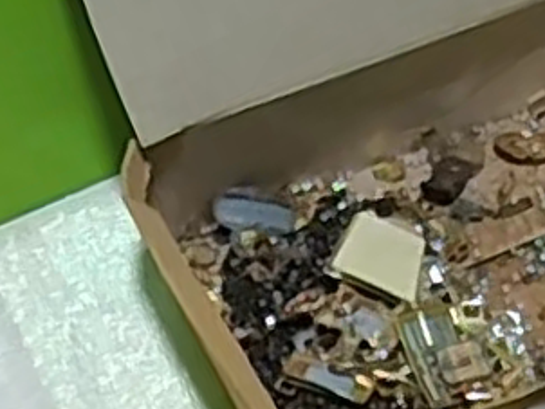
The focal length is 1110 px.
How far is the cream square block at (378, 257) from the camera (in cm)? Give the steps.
Endpoints: (339, 242), (421, 270)
True size ~ 4.6 cm
Size in pixels = sqrt((421 - 339)**2 + (270 - 242)**2) = 87 px
Depth = focal length * true size / size in pixels = 1110 * 4.6 / 87 = 58.7 cm
